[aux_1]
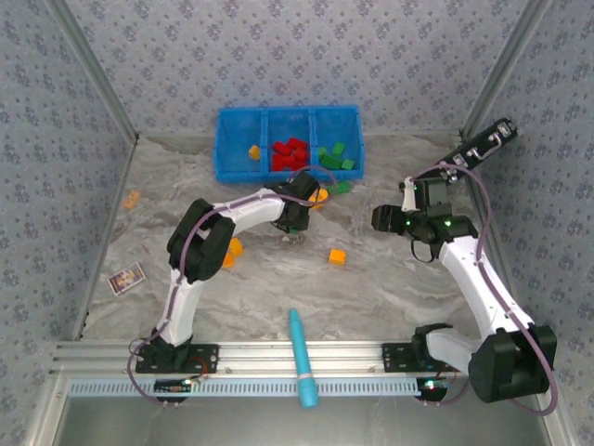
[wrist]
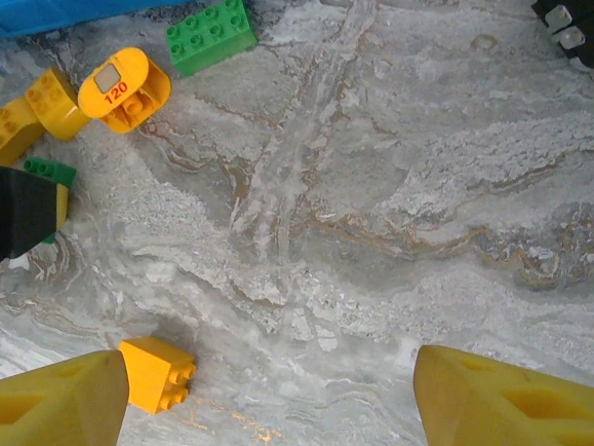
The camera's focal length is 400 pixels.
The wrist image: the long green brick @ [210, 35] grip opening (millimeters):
37
